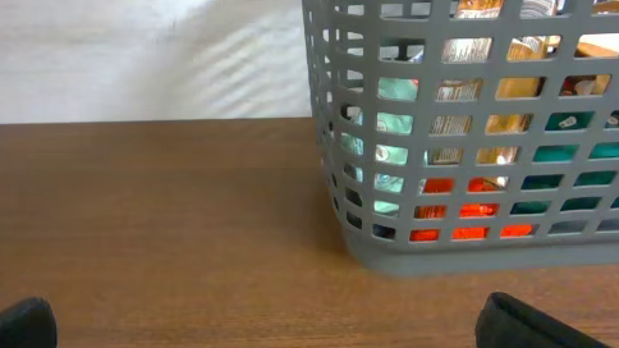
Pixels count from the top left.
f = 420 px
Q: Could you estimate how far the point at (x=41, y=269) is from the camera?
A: Around 34 centimetres.
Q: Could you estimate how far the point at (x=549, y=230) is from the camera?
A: Around 32 centimetres.
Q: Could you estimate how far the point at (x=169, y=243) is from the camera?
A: Around 37 centimetres.
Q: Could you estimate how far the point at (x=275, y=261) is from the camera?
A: Around 36 centimetres.
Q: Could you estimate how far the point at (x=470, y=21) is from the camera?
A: Around 21 centimetres.
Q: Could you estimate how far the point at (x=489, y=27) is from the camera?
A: Around 22 centimetres.
